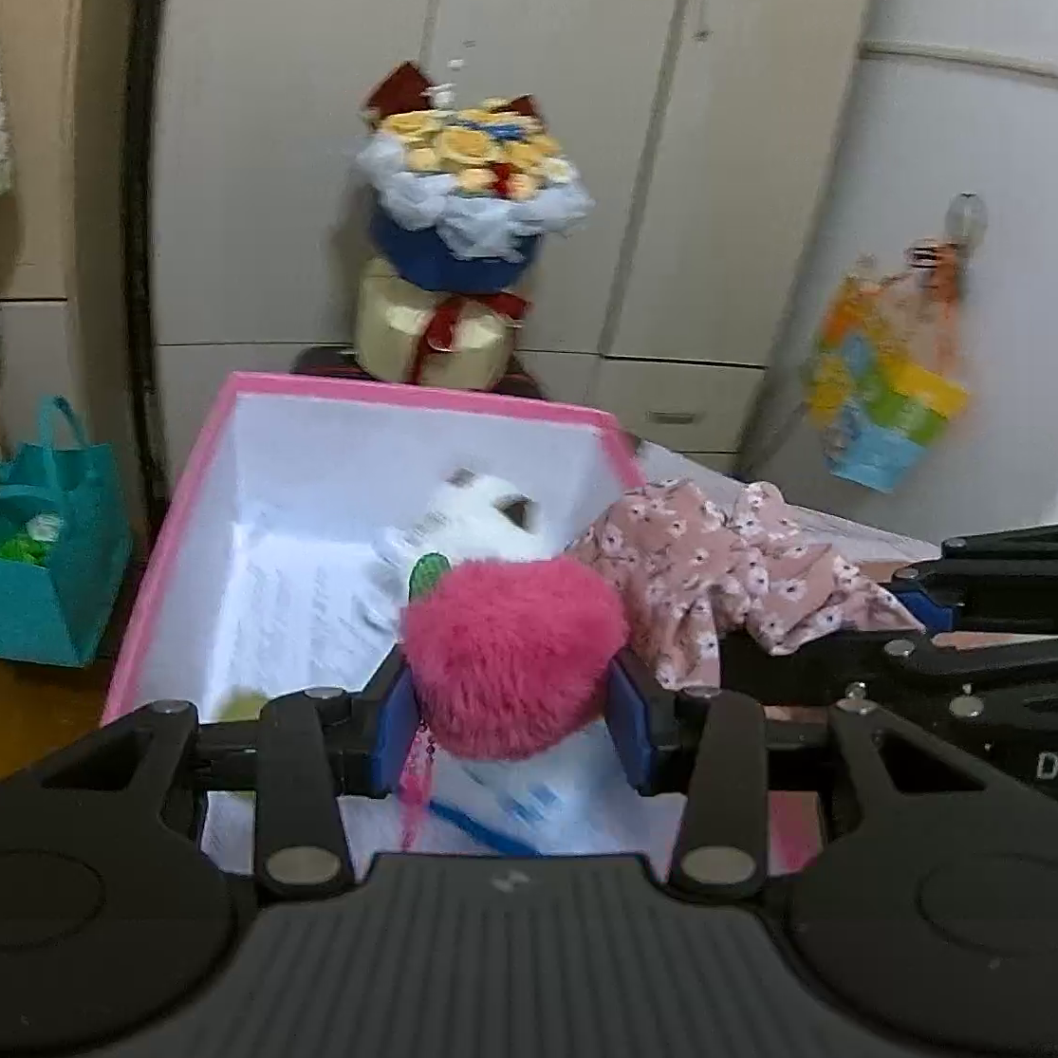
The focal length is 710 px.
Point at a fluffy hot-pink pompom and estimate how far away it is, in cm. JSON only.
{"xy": [512, 655], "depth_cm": 13.3}
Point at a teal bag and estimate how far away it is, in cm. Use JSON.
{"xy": [33, 566], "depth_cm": 69.9}
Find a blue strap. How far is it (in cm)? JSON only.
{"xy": [479, 825], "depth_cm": 26.1}
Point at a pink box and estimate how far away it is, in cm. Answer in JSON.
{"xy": [185, 499], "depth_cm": 25.7}
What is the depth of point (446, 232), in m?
0.675
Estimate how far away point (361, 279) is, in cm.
94.6
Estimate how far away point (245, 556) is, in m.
0.377
